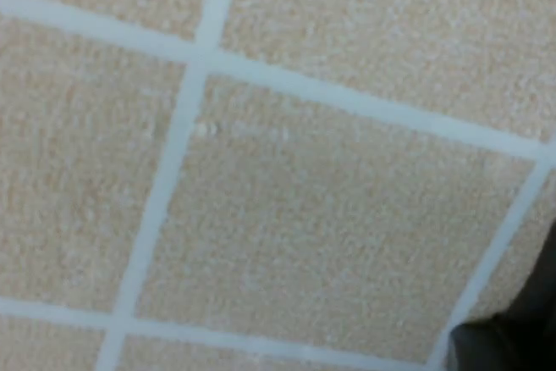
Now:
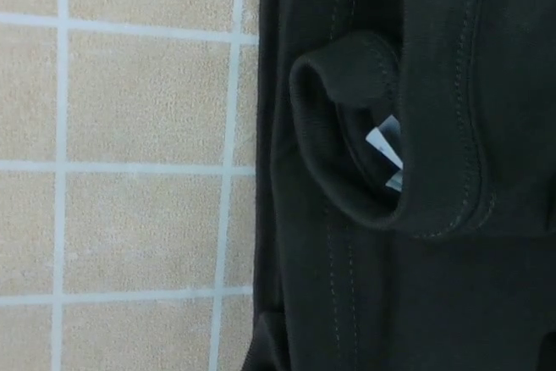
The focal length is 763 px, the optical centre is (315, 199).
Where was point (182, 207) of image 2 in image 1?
out of view
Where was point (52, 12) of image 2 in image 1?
[191, 28]
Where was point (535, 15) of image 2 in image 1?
out of view
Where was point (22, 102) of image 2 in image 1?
[71, 199]
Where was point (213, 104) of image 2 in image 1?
[455, 267]
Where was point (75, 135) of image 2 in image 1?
[166, 276]
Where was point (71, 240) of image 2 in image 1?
out of view
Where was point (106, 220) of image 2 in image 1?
out of view
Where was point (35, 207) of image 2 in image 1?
out of view
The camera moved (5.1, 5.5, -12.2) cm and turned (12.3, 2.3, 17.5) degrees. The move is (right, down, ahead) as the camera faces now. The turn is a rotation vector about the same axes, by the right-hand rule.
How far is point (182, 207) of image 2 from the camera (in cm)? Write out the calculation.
Same point in image 1: out of view, so can't triangulate
Estimated depth ≈ 23.2 cm
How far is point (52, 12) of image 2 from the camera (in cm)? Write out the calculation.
Same point in image 1: (191, 28)
Lens distortion: small
Without the rotation = (191, 28) rotated by (-12.3, -2.3, -17.5) degrees = (142, 240)
Shift in y = 240 − 12 = 228 px
Pixels from centre = 240 − 199 = 41 px
Depth = (focal length × move down − pixels from centre × move ahead) / shift = (763 × 5.5 − 41 × (-12.2)) / 228 = (4196.5 − (-500.2)) / 228 = 4696.7 / 228 = 20.6 cm
